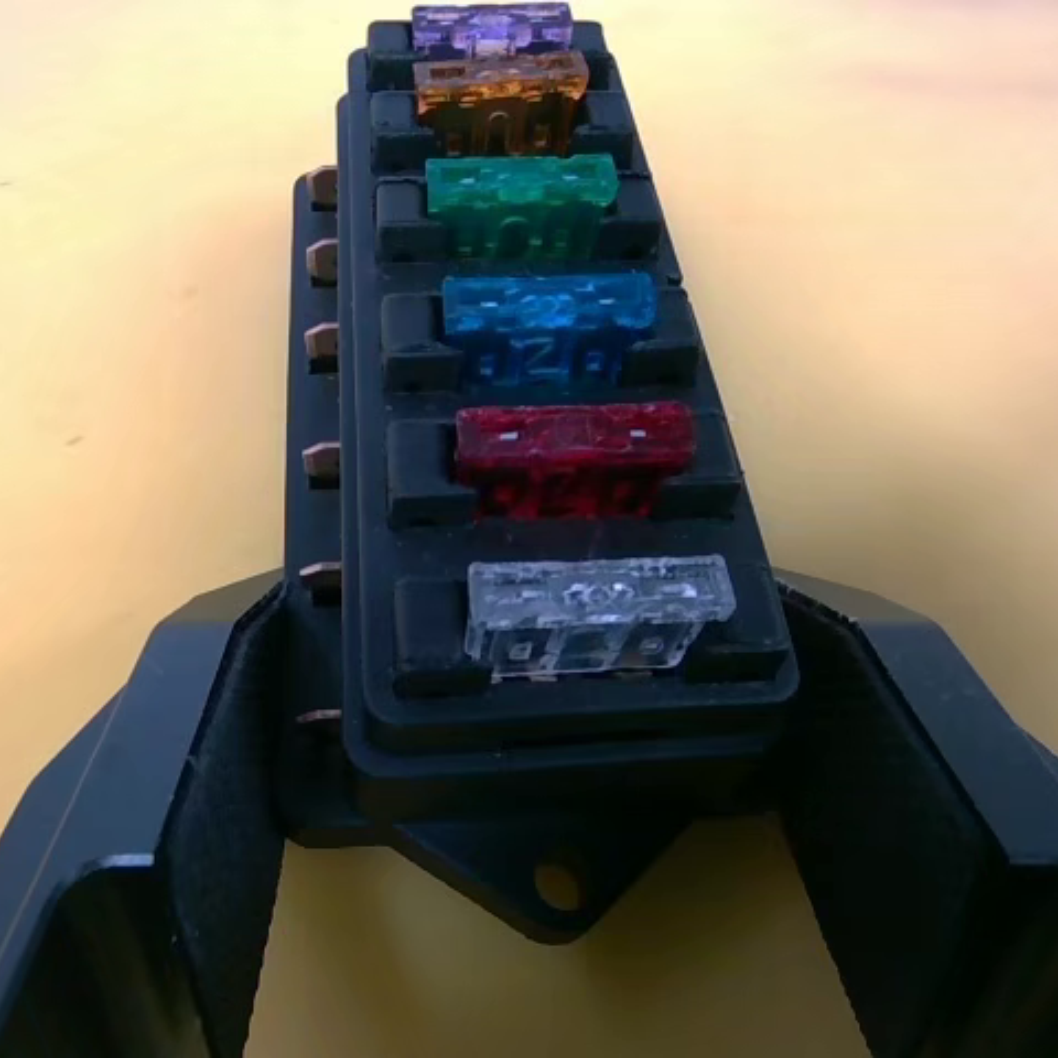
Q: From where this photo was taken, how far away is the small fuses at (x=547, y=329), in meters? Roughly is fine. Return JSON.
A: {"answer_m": 0.09}
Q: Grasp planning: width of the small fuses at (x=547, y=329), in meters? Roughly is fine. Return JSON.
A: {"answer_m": 0.01}
